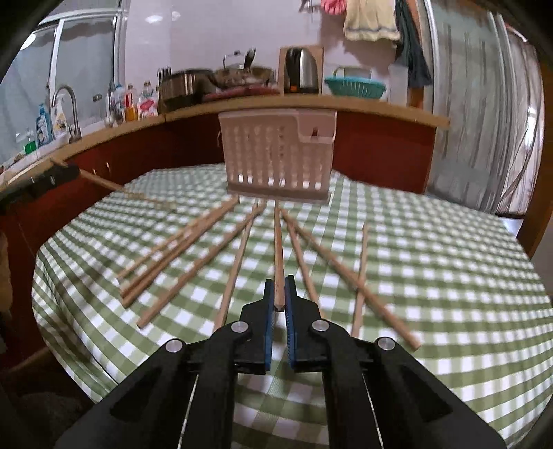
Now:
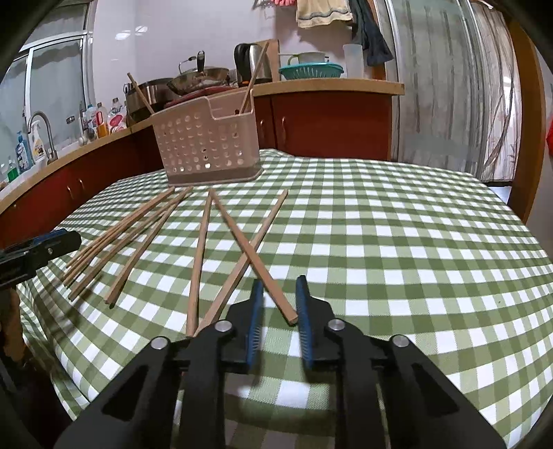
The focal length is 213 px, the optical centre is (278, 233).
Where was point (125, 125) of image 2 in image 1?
[156, 111]
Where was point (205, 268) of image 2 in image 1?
[321, 304]
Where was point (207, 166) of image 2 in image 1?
[282, 183]
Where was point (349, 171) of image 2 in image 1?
[408, 208]
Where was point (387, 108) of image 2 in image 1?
[430, 140]
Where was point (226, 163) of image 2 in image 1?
[302, 184]
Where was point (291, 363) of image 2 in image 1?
hidden
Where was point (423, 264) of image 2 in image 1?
[473, 305]
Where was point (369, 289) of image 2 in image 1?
[445, 325]
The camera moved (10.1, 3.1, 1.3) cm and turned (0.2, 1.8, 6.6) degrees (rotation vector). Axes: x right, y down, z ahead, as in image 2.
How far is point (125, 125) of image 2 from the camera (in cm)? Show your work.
Match in image 1: (156, 111)
Lens distortion: too large to triangulate
Depth ~ 89.9 cm
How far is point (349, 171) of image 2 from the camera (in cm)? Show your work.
Match in image 1: (408, 208)
Lens distortion: too large to triangulate
Depth ~ 31.9 cm
